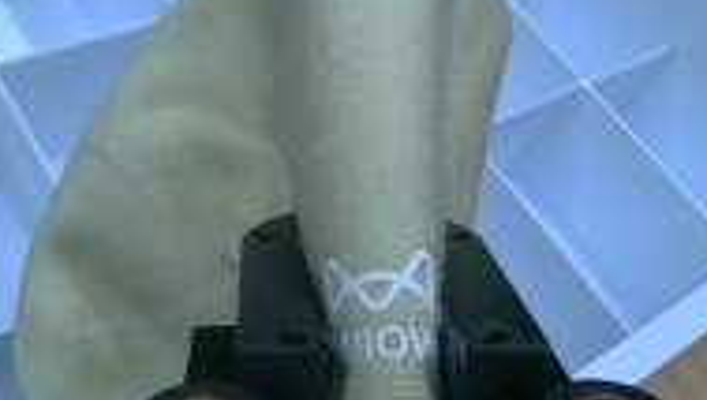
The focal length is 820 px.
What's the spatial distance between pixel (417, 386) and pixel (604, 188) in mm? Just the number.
224
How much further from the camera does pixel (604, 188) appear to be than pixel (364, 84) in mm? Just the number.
200
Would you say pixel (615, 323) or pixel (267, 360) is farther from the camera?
pixel (615, 323)
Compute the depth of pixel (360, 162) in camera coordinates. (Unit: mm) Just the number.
86
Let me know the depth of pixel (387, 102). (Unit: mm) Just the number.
87
